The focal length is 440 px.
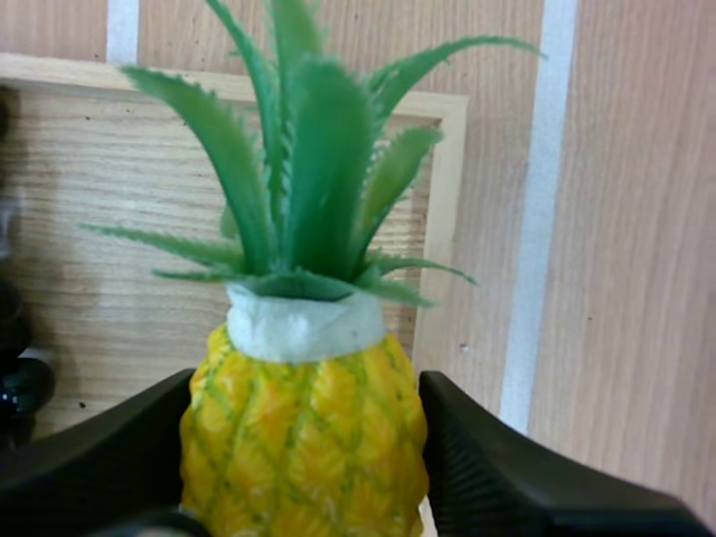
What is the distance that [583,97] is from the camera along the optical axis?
158 mm

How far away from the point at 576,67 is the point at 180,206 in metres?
0.154

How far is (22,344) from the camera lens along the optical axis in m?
0.155

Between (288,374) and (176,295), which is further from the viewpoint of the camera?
(176,295)

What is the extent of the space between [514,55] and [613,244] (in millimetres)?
80

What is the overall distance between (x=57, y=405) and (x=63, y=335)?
2.9cm

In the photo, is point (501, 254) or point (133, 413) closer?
point (133, 413)

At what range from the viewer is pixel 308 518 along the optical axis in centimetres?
8.0

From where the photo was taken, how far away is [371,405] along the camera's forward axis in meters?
0.087

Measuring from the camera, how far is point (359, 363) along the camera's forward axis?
0.298 ft

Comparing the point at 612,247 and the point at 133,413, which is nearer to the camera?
the point at 133,413

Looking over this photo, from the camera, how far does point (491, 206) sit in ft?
0.537

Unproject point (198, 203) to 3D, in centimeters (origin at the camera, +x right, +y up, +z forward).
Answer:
(-6.0, 2.6, 15.9)

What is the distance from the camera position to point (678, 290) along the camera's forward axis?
0.164 m

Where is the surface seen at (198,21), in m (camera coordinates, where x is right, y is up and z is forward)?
(-0.061, 0.094, 0.161)

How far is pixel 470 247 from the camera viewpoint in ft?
0.543

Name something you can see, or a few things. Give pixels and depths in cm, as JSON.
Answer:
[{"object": "pineapple", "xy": [303, 420], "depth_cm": 8.3}]
